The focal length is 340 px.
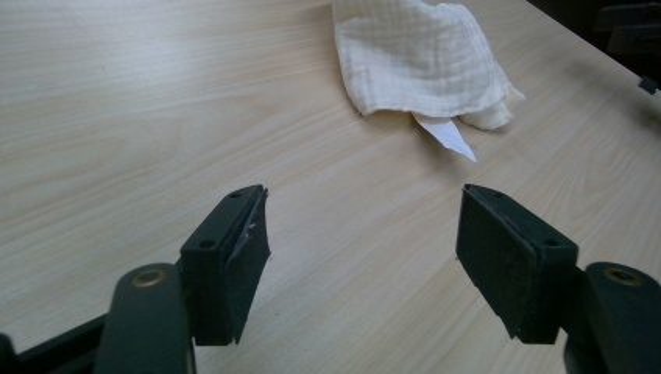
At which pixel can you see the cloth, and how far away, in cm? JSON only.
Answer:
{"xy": [421, 59], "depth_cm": 24.2}

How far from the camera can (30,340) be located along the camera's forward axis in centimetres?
11.4

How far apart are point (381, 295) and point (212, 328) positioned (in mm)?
105

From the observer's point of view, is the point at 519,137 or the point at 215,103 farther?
the point at 519,137

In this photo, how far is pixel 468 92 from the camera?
9.61 inches

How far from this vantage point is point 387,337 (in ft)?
0.495

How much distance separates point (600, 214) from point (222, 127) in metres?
0.274

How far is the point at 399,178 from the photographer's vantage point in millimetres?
210

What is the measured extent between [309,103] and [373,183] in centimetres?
7.0

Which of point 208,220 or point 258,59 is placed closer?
point 208,220

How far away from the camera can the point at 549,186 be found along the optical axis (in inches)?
9.85

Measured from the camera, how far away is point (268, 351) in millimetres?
134

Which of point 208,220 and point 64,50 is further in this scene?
point 64,50

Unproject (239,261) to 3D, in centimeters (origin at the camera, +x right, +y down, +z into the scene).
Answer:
(-2.1, 1.7, 7.7)

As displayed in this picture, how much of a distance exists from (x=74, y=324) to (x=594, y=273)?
0.157 metres

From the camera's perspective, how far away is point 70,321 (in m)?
0.120

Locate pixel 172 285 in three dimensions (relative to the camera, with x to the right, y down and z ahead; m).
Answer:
(-0.031, 0.019, 0.065)

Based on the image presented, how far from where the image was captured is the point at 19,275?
4.87 inches
